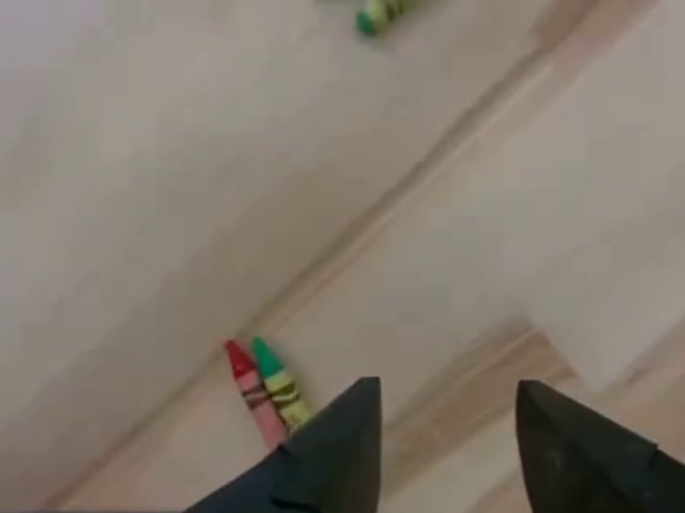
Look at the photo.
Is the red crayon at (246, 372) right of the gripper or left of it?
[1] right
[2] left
2
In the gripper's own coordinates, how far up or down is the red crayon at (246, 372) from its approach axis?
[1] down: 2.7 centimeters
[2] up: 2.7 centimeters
1
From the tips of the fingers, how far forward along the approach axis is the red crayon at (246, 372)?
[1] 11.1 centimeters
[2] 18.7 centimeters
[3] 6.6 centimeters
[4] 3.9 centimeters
3
